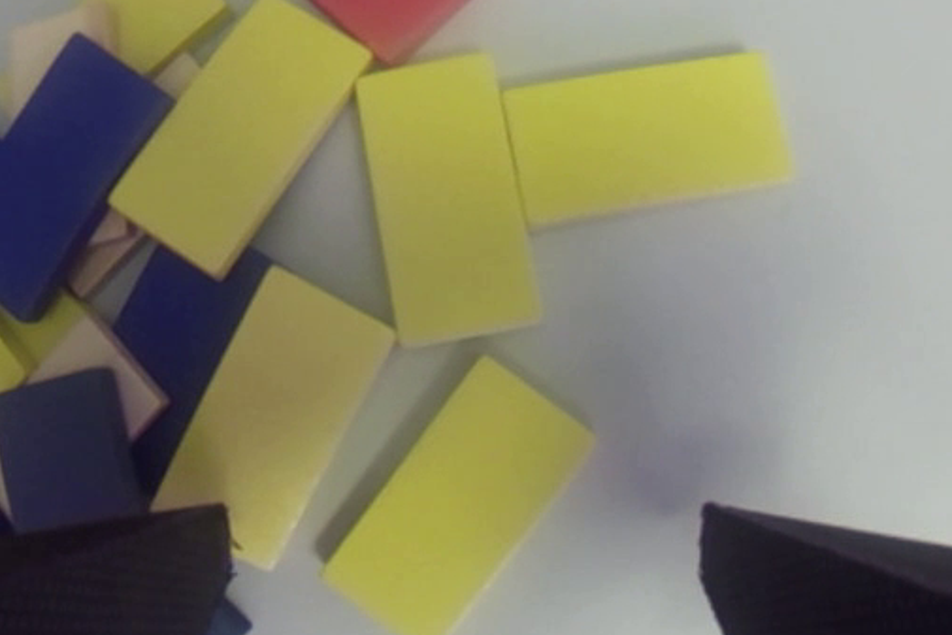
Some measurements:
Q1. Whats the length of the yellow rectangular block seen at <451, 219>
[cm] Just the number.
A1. 4.1

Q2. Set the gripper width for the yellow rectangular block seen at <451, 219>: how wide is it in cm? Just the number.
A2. 2.1

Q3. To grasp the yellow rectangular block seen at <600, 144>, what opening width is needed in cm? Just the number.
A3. 2.1

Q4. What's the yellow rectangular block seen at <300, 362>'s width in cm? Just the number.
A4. 2.1

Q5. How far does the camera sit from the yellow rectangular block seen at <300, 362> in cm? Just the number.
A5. 12.2

